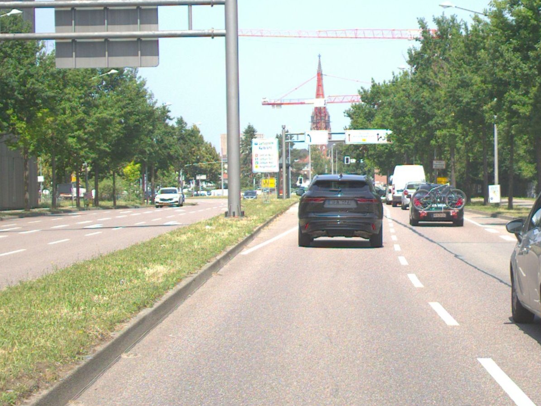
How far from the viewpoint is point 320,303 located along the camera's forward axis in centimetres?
1882

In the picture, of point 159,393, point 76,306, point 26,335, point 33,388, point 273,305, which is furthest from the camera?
point 273,305

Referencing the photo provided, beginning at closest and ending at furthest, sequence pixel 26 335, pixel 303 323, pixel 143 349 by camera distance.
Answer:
pixel 26 335 → pixel 143 349 → pixel 303 323

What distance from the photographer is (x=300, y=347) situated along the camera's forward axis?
13.8 metres

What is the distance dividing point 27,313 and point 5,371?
3892mm

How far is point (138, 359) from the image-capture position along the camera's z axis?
1292 centimetres

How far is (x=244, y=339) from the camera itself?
575 inches

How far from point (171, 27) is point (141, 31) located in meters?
0.96

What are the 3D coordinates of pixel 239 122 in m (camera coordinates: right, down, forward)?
(-0.99, -2.54, 49.44)

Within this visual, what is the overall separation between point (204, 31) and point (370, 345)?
35.8 m

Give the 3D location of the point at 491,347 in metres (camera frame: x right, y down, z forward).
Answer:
(1.99, 1.29, 13.94)

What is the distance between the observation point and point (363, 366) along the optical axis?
40.8ft

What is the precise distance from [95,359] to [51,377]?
4.05ft

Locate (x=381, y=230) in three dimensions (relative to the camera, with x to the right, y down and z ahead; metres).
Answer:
(2.45, 0.61, 34.40)

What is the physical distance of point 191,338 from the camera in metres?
14.7

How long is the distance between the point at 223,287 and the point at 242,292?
108cm

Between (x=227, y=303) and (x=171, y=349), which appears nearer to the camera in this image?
(x=171, y=349)

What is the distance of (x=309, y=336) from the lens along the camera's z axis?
1482 cm

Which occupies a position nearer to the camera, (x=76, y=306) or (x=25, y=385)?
(x=25, y=385)

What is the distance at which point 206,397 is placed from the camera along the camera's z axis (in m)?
10.9

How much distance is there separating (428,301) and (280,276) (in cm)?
507

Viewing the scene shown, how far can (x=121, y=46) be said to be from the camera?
49.7m

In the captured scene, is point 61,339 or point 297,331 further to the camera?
point 297,331
